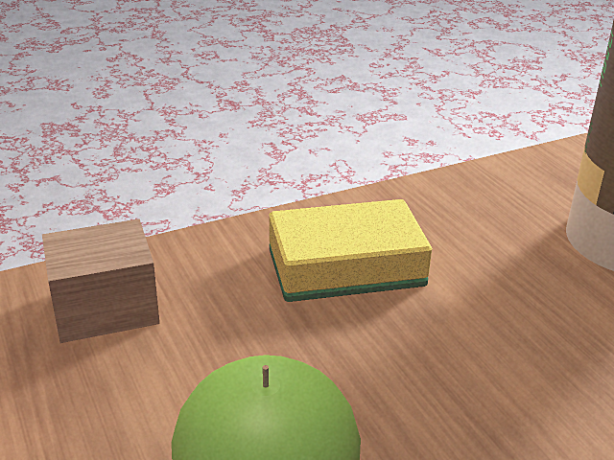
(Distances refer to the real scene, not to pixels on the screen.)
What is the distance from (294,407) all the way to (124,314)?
176 mm

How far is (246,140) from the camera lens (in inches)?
92.17

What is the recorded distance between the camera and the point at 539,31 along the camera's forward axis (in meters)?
3.117

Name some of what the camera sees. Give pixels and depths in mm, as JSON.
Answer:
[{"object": "block", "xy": [101, 280], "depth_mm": 462}]

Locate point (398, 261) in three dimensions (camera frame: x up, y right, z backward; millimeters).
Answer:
(-19, 56, -510)

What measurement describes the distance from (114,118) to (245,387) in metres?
2.200

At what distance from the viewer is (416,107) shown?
2540 millimetres

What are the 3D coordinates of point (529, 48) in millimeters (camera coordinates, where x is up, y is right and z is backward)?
(646, 790, -2969)

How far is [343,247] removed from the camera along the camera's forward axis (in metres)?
0.508

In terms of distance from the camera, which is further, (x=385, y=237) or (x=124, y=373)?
(x=385, y=237)

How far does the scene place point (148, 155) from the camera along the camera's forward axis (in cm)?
225.6

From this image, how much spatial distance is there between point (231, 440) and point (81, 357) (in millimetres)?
168

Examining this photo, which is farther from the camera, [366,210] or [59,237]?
[366,210]

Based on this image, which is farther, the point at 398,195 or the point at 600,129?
the point at 398,195

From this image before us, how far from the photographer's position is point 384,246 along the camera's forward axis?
50.9 centimetres

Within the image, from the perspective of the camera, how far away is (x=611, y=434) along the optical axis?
42.6 centimetres

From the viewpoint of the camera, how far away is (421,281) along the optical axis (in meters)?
0.523

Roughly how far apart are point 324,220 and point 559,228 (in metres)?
0.174
